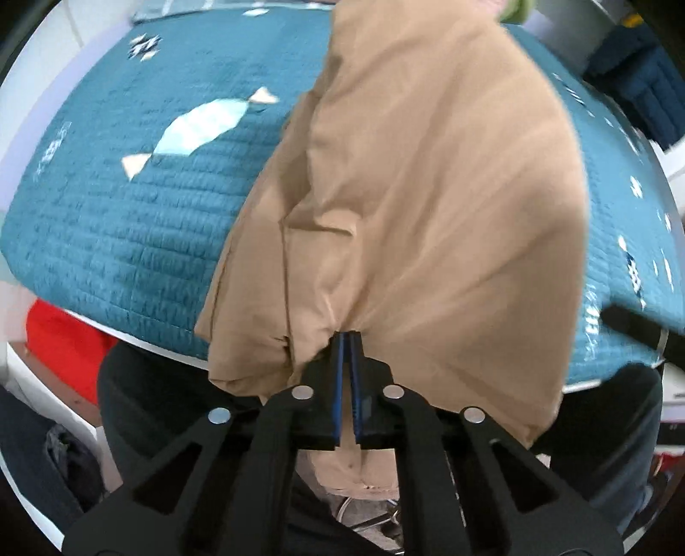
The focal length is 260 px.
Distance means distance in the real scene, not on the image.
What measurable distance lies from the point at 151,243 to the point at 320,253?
154 mm

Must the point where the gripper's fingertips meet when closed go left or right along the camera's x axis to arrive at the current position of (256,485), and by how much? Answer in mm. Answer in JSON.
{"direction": "left", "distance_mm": 19}

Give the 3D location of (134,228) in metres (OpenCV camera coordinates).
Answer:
(-0.176, -0.040, 0.168)

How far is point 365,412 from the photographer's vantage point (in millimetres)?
70

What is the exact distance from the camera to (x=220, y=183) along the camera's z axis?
0.617ft

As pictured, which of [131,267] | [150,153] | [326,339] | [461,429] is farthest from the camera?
[150,153]

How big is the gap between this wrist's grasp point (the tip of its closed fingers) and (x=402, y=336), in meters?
0.03

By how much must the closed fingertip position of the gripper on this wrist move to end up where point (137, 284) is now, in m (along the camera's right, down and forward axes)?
(-0.162, -0.027, 0.031)

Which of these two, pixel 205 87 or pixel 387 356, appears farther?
pixel 205 87

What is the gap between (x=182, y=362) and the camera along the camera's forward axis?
0.17m

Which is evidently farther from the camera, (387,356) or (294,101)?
(294,101)

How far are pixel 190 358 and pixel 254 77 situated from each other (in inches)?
11.49

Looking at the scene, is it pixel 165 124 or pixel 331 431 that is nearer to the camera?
pixel 331 431

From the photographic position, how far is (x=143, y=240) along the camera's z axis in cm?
16.8

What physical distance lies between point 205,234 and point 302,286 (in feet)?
0.37

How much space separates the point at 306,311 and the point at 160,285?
0.13 m

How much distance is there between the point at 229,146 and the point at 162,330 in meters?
0.16

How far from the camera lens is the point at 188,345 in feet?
0.54

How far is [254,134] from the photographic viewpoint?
0.668 feet

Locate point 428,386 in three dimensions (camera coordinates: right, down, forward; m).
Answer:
(0.049, 0.064, 0.135)

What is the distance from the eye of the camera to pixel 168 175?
0.601 ft

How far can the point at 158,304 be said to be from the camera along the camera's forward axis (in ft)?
0.53

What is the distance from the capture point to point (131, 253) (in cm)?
16.4

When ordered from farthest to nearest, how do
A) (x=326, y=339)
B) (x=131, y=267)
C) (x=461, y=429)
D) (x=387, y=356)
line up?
(x=131, y=267), (x=387, y=356), (x=326, y=339), (x=461, y=429)

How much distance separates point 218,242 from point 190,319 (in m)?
0.06

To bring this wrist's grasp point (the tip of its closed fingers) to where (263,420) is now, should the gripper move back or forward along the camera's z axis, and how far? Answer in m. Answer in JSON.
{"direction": "back", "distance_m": 0.068}

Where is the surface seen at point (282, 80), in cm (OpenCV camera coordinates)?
(-6.6, -21.5, 22.6)
